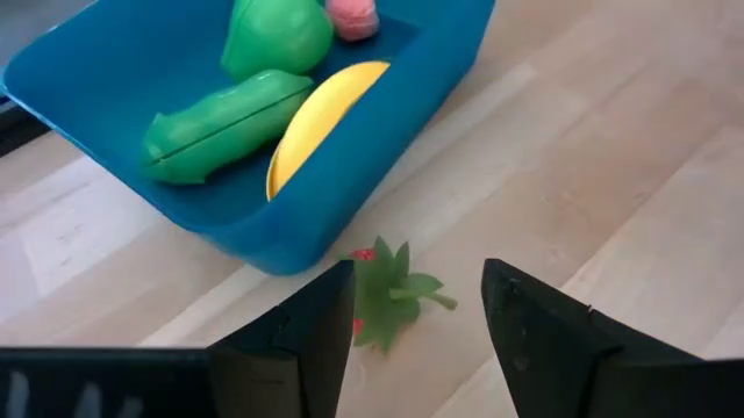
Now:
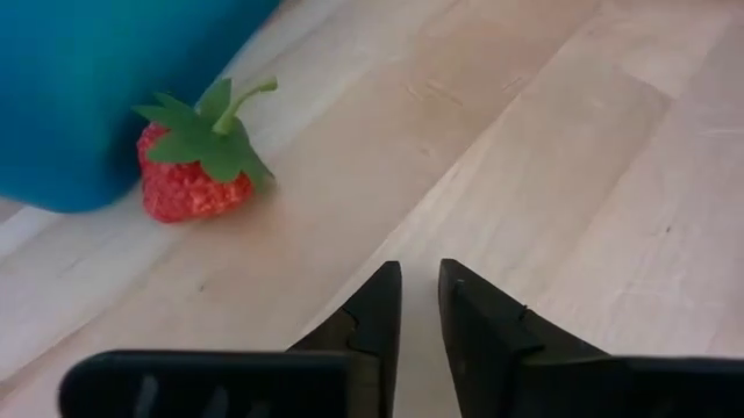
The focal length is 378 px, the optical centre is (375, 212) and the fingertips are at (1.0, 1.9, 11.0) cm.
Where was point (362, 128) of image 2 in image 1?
[501, 227]
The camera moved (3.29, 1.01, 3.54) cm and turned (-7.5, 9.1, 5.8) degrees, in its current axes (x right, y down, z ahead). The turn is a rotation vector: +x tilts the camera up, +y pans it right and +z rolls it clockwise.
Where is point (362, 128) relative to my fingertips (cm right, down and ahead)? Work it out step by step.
Same point in image 1: (501, 227)
Lens distortion: small
With the camera's turn undone = (501, 227) rotated by (7.5, -9.1, -5.8) degrees = (436, 168)
Disparity in x = 436 − 362 = 74 px
Pixels from centre = 436 − 375 = 61 px
Depth = (focal length × move right − pixels from centre × move ahead) ÷ disparity = (378 × 3.29 − 61 × 3.54) ÷ 74 = (1243.62 − 215.94) ÷ 74 = 1027.68 ÷ 74 = 13.9 cm
Right of the camera = (x − centre x) × depth ÷ focal length = (362 − 375) × 13.9 ÷ 378 = -0.5 cm
Down from the camera = (y − centre y) × depth ÷ focal length = (128 − 212) × 13.9 ÷ 378 = -3.1 cm
From the fingertips = (right, down, depth) − fingertips = (-0.5, -3.1, 13.9) − (1.0, 1.9, 11.0) = (-1.5, -5.0, 2.9) cm
Would the fingertips close on that exact spot? no
